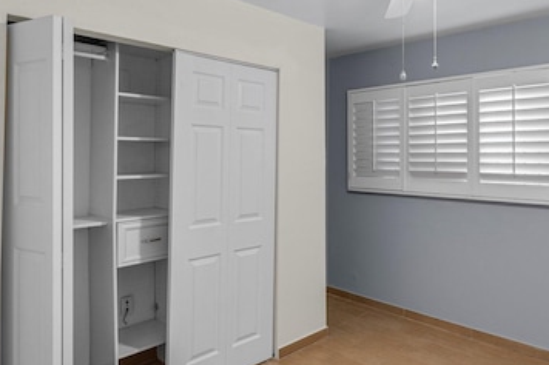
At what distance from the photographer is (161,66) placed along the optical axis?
11.3 ft

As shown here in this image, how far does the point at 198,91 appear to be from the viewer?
2.92m

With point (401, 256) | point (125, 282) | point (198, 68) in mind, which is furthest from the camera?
point (401, 256)

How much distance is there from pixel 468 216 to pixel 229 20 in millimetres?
2343

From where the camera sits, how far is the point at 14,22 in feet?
7.61

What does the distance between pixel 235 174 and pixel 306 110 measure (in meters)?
0.81

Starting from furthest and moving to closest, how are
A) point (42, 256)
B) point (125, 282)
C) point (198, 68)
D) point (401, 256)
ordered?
point (401, 256) > point (125, 282) > point (198, 68) > point (42, 256)

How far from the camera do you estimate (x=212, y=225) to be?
3.07 metres

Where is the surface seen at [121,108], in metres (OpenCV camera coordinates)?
(-1.01, -0.51, 3.29)

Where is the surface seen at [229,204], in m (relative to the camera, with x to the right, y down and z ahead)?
(-0.28, 0.13, 3.15)

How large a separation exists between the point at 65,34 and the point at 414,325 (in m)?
3.40

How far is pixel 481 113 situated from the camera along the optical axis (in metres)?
3.41

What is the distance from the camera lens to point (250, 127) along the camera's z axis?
3210 mm

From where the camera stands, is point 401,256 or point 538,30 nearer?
point 538,30

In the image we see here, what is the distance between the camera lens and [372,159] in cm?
435

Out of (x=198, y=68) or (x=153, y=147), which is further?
(x=153, y=147)

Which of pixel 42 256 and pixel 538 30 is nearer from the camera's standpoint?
pixel 42 256

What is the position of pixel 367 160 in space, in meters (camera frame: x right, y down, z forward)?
(0.90, -0.21, 4.41)

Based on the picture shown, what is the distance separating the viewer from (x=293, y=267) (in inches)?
141

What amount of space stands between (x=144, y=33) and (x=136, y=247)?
126 cm

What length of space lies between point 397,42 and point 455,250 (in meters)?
1.88

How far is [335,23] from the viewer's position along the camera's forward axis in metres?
3.51

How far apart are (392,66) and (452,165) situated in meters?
1.11
